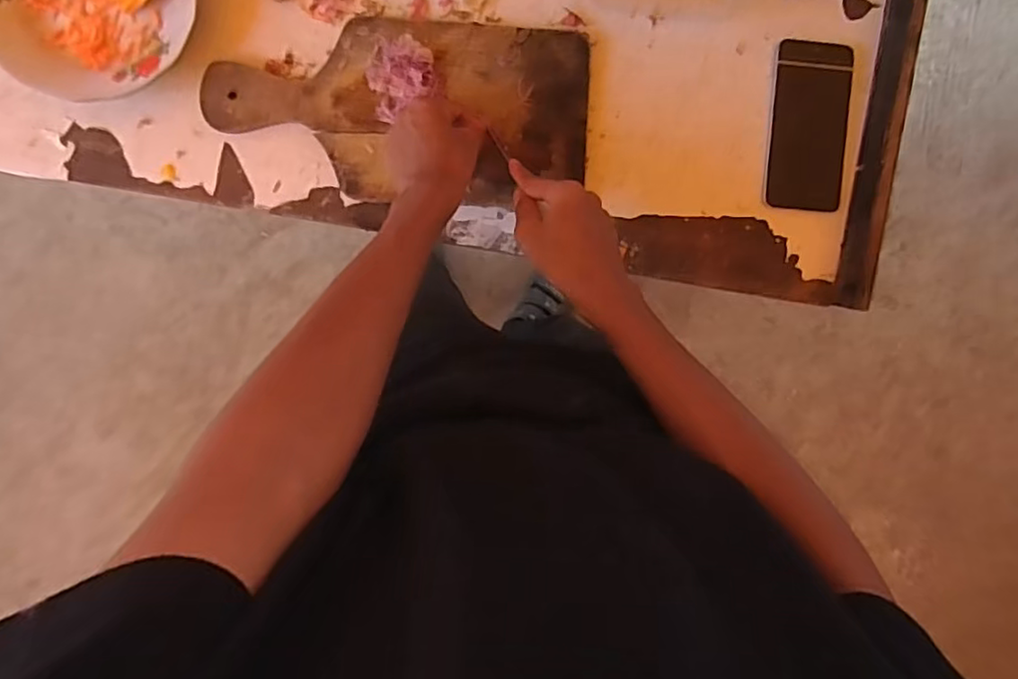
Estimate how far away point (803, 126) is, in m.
0.613
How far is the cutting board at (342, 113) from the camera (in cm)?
58.8
